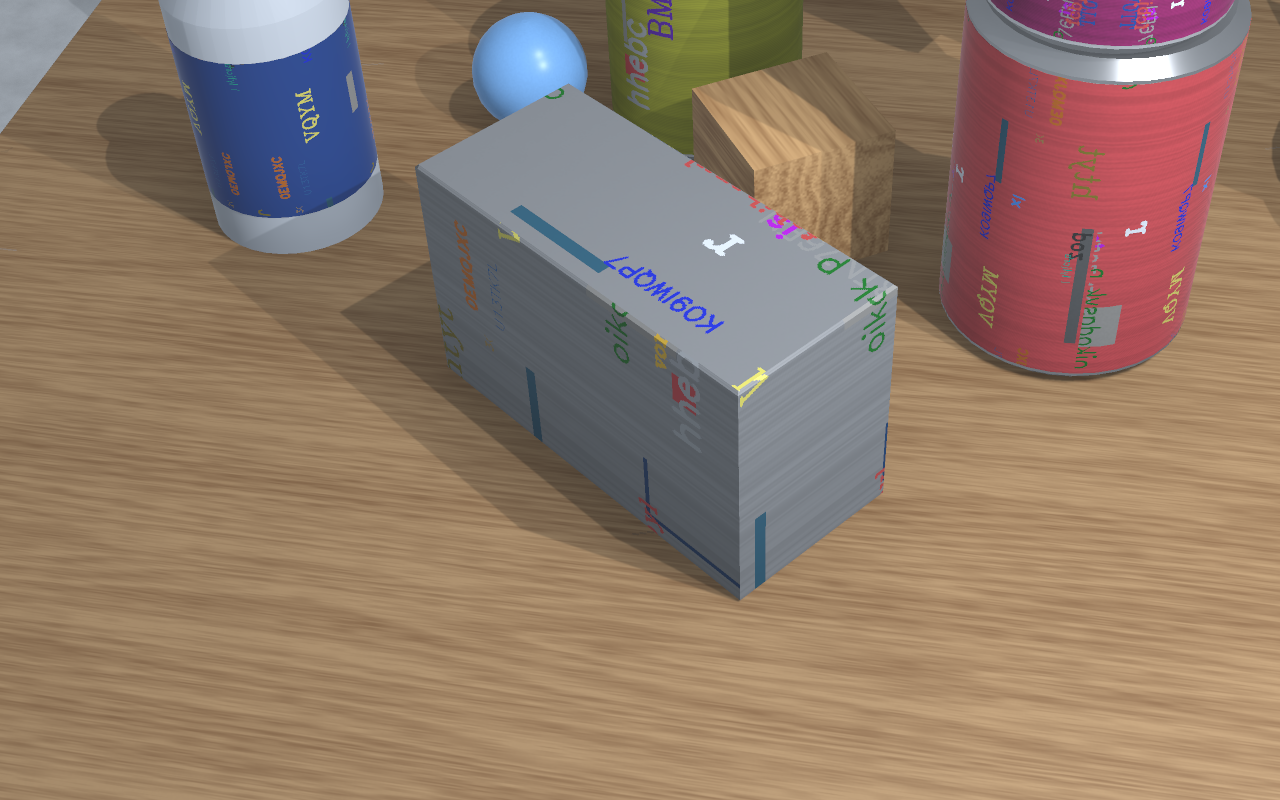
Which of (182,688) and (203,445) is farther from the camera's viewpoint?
(203,445)

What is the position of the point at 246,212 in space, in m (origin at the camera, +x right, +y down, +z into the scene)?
(-0.126, -0.060, 0.573)

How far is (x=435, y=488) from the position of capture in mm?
504

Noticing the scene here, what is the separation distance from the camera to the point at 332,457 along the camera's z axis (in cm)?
51.5

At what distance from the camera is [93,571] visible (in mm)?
488

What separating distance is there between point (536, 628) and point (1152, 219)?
7.80 inches

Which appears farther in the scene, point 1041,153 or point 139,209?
point 139,209

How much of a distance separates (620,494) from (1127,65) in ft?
0.572

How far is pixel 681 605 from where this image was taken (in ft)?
1.542

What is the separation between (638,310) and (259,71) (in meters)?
0.166

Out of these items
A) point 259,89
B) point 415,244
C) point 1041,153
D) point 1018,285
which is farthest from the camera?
point 415,244

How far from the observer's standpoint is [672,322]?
0.435m

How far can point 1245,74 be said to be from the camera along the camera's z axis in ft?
2.067

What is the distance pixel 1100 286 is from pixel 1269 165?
0.135 meters

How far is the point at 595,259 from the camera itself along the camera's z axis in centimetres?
45.4

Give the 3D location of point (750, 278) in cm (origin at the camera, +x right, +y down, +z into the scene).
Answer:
(2.8, -3.0, 44.6)

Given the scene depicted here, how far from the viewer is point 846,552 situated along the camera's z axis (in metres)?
0.480
